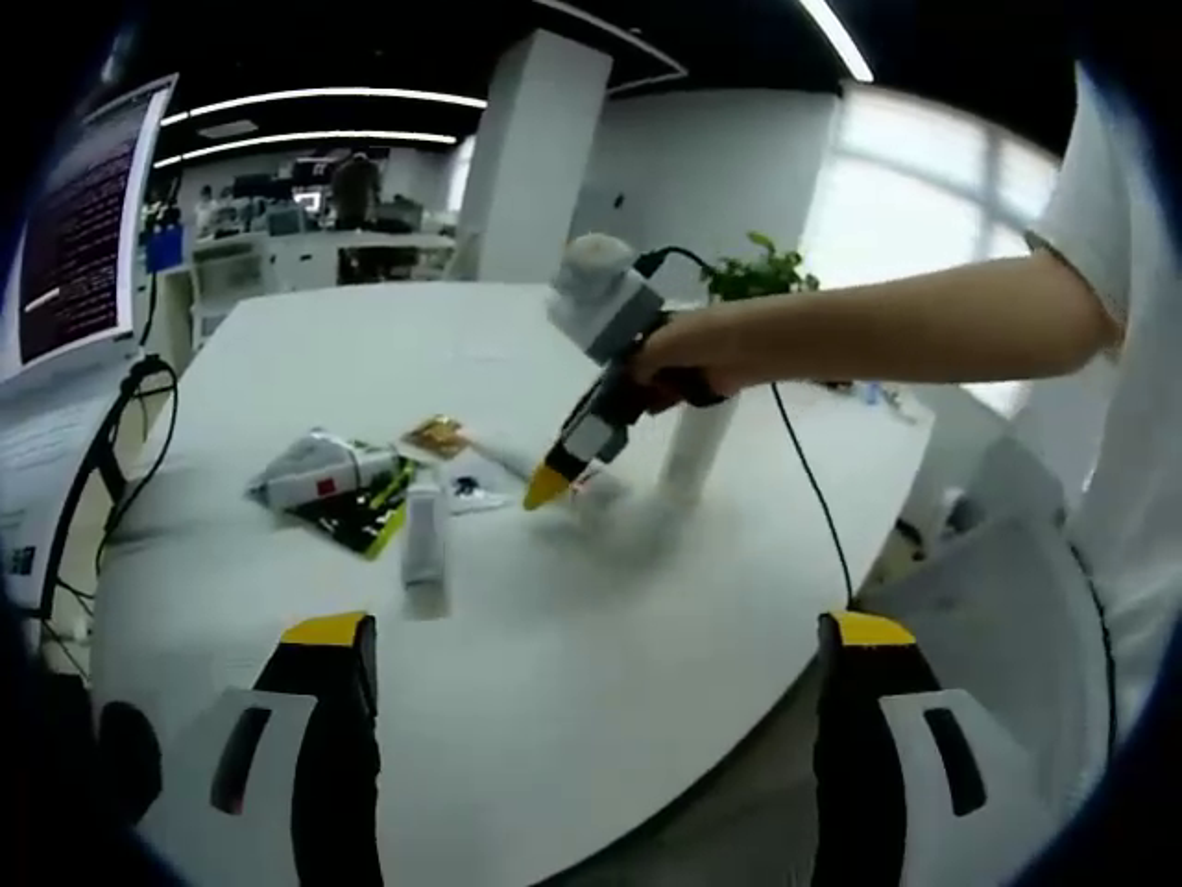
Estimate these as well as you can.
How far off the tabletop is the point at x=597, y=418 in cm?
Approximately 10.9 cm
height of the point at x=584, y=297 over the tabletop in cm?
Approximately 18.3 cm
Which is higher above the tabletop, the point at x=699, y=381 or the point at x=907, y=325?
The point at x=907, y=325
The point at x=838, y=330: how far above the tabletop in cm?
Approximately 21.7 cm
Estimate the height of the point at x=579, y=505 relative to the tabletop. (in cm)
Approximately 0.0 cm
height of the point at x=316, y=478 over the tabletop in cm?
Approximately 3.0 cm
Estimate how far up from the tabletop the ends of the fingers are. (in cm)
Approximately 12.4 cm
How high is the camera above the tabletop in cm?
Approximately 23.0 cm
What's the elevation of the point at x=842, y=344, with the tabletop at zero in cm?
Approximately 21.0 cm
